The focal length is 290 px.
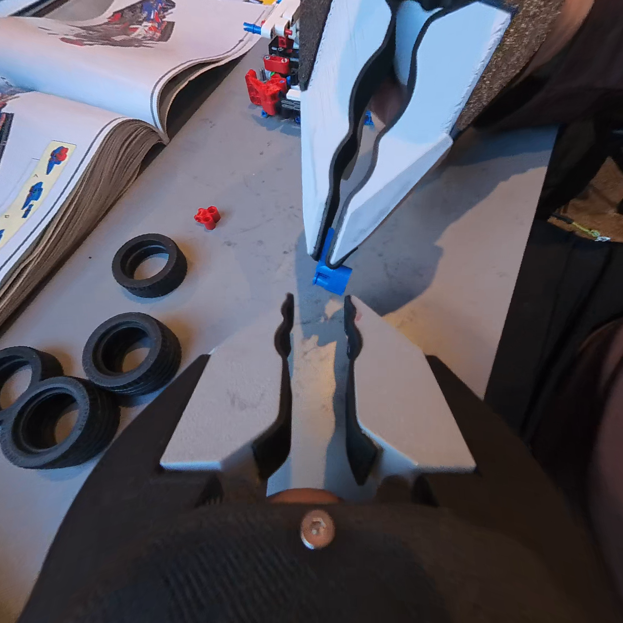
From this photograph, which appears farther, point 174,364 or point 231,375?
point 174,364

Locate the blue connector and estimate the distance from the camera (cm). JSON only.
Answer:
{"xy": [330, 275], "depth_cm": 13.5}

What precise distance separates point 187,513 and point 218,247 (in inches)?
7.22

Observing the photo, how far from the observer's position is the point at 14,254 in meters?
0.190

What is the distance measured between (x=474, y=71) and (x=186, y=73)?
0.263m

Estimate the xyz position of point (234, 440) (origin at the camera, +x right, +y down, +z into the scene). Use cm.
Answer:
(-1.8, 3.1, 6.8)

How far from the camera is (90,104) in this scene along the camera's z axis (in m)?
0.262

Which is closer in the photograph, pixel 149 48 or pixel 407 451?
pixel 407 451

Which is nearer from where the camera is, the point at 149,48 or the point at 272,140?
the point at 272,140

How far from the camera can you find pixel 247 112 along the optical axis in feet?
0.909

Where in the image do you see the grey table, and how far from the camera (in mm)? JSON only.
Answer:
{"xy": [235, 157], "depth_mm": 251}

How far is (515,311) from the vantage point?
25.5 cm

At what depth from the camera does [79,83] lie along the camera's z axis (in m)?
0.258

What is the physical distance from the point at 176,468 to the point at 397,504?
0.046 meters

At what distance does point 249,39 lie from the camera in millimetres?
331

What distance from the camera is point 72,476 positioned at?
5.92 inches

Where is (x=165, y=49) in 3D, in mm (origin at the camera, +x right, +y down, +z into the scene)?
(-138, -249, 299)

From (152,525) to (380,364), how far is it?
0.067 m

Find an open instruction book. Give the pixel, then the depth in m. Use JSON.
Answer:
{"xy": [85, 89], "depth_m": 0.258}

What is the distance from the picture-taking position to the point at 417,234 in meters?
0.204
